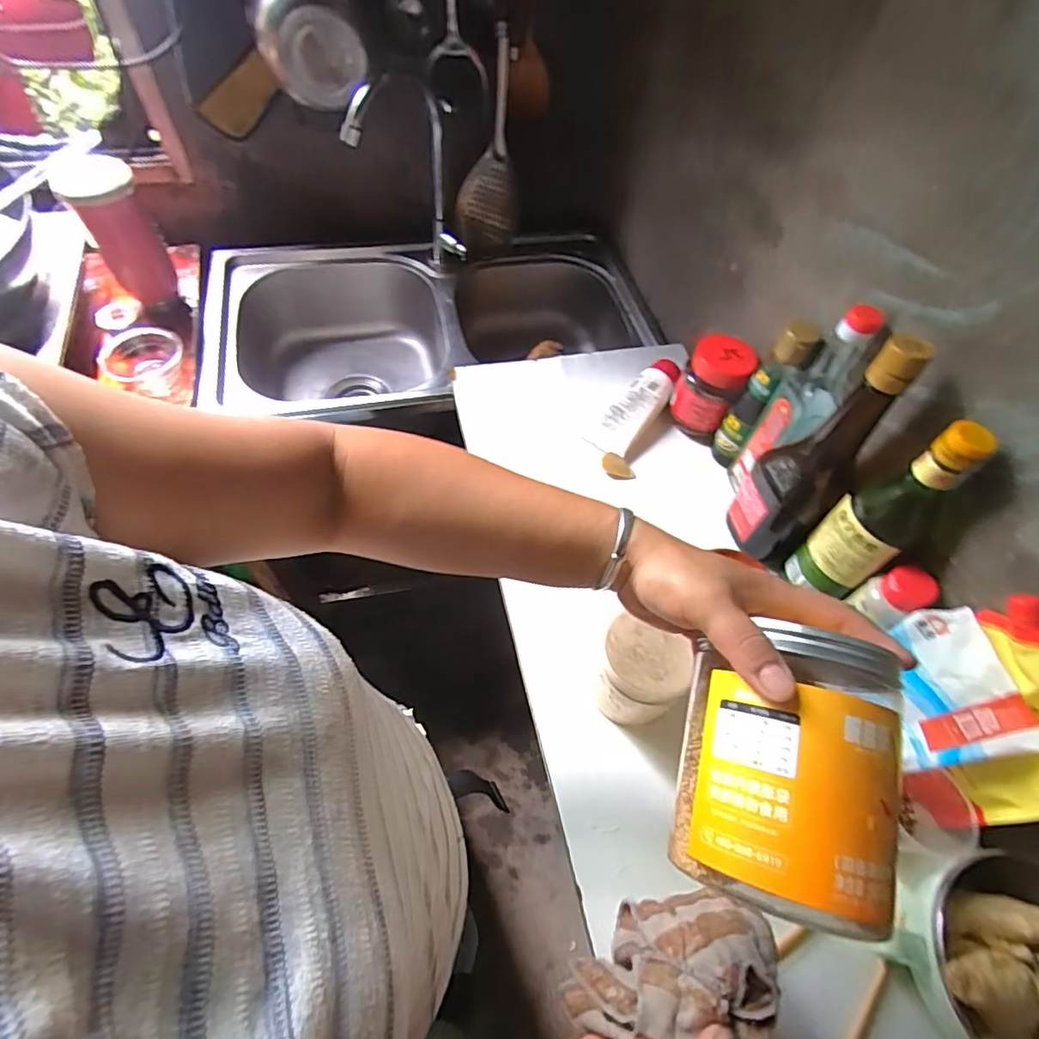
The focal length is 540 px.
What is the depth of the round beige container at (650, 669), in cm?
48.6
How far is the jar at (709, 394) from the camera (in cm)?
69.4
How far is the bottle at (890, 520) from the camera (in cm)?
47.7
